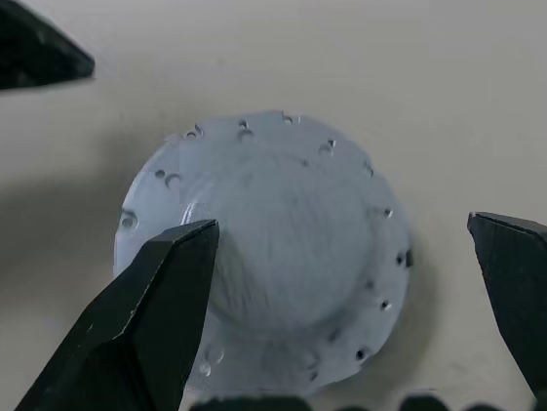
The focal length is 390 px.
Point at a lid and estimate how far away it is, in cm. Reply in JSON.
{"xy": [270, 246], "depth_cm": 10.2}
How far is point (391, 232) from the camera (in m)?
0.110
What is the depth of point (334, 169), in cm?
11.1
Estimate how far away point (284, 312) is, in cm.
9.9
